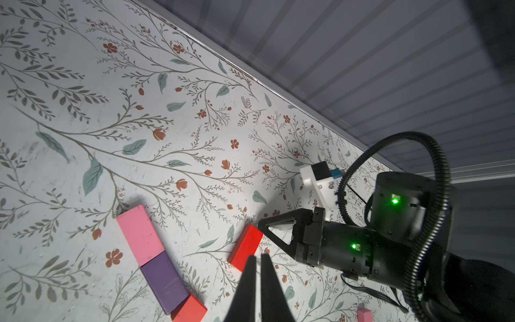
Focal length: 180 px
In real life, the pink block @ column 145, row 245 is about 5.8 centimeters long.
